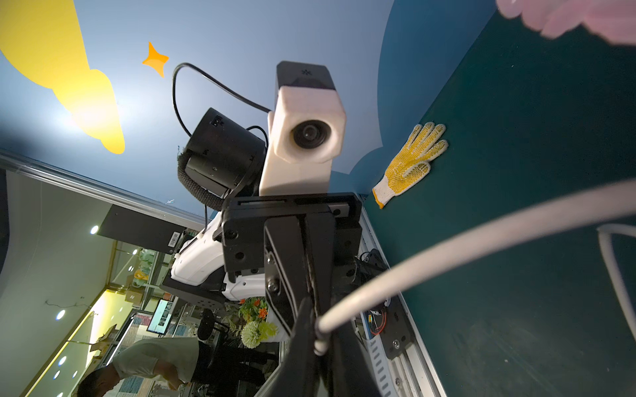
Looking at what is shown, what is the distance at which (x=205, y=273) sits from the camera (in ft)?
1.26

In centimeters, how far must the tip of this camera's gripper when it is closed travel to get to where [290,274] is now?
3.1

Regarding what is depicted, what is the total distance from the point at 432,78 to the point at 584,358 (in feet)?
1.76

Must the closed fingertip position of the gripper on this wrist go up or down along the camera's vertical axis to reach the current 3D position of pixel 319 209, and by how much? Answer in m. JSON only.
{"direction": "up", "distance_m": 0.037}

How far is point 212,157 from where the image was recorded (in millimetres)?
222

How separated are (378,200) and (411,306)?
25.9 centimetres

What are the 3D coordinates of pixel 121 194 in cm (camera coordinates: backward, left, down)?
(-62.0, 55.0, 2.2)

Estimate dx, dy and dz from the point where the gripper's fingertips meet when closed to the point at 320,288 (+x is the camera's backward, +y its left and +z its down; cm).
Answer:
(-1.4, 0.4, -0.4)

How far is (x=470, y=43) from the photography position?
0.53m

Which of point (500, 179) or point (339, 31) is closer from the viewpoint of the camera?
point (500, 179)

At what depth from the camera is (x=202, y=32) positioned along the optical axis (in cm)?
48.8

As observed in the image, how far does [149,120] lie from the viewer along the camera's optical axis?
0.56 meters

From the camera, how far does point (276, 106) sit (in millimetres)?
112

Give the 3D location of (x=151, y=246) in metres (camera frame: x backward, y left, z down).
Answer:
(-0.771, 0.578, 0.196)

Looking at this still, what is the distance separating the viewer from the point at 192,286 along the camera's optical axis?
396 mm

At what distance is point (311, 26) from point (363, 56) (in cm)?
13.6

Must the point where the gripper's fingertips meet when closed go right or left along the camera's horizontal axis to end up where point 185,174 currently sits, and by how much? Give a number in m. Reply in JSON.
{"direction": "left", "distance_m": 0.147}

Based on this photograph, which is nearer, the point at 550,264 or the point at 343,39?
the point at 550,264

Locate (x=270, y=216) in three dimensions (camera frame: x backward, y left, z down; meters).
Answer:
(-0.141, 0.030, 0.018)

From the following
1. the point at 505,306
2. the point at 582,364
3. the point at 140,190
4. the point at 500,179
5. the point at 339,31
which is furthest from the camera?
the point at 140,190

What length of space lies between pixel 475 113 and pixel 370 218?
0.32 m

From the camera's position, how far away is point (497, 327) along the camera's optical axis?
0.944 ft

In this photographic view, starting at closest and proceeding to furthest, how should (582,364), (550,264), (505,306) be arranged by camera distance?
(582,364), (550,264), (505,306)

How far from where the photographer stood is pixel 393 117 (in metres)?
0.61

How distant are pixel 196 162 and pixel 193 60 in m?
0.41

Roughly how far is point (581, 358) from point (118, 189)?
93.0 cm

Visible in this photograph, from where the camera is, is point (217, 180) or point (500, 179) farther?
point (500, 179)
